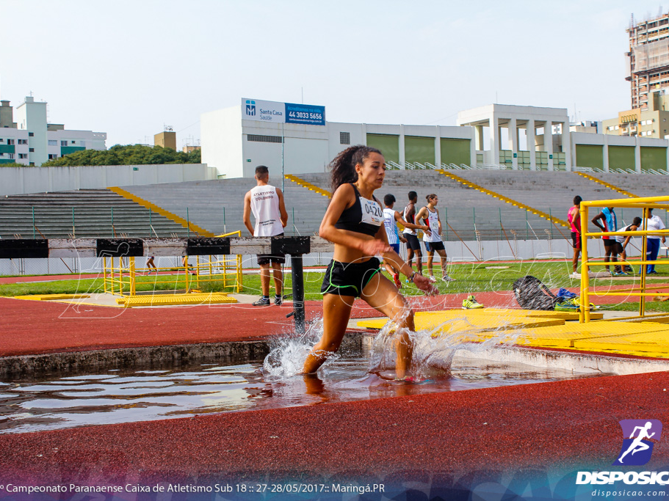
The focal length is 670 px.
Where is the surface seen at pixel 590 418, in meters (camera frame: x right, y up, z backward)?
(1.15, -0.76, -2.99)

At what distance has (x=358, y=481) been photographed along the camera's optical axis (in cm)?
226

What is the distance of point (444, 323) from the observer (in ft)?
19.4

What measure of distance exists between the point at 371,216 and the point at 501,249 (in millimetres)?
31509

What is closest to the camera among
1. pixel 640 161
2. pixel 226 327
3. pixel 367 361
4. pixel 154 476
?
pixel 154 476

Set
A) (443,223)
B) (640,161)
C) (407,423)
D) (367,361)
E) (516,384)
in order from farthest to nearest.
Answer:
(640,161)
(443,223)
(367,361)
(516,384)
(407,423)

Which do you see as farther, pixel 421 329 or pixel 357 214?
pixel 421 329

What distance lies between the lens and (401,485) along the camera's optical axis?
2219 millimetres

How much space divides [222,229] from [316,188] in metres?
11.9

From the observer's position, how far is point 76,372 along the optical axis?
5.30 metres

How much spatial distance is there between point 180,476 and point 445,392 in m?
1.72

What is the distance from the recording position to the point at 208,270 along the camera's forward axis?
20.3 metres

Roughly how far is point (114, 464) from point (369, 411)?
121 centimetres

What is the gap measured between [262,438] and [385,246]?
183 centimetres

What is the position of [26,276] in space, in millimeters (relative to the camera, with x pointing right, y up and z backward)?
(-11596, -996, -25310)

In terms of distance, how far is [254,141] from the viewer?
54290 millimetres

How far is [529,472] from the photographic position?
7.59 ft

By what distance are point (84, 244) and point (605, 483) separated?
429 centimetres

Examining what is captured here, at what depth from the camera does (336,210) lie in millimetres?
4488

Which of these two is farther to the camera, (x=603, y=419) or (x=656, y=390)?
(x=656, y=390)

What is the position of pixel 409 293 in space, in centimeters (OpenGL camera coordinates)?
(129, -73, -1146)

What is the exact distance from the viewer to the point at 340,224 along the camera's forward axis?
456 cm
